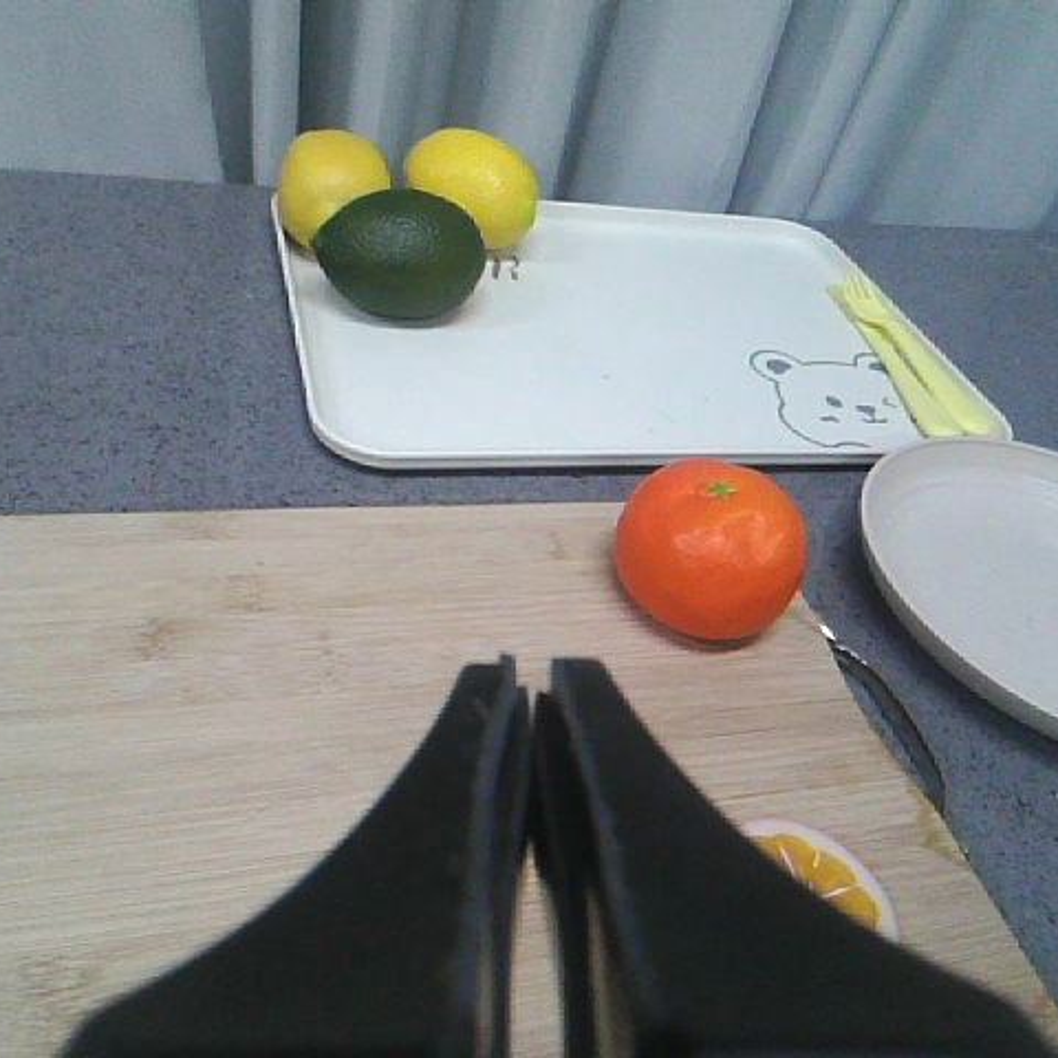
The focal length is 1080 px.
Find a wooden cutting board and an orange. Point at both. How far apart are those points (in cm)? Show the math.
Wooden cutting board: at (135, 715), depth ≈ 33.4 cm
Orange: at (713, 538), depth ≈ 38.4 cm
Difference across the image ≈ 19.3 cm
Depth difference = 38.4 - 33.4 = 5.0 cm
Distance = sqrt(difference across the image^2 + depth difference^2) = sqrt(19.3^2 + 5.0^2) = 19.9 cm
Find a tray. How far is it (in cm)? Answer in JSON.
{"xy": [640, 336], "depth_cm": 60.9}
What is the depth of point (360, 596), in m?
0.392
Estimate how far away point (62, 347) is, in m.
0.498
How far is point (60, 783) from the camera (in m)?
0.311
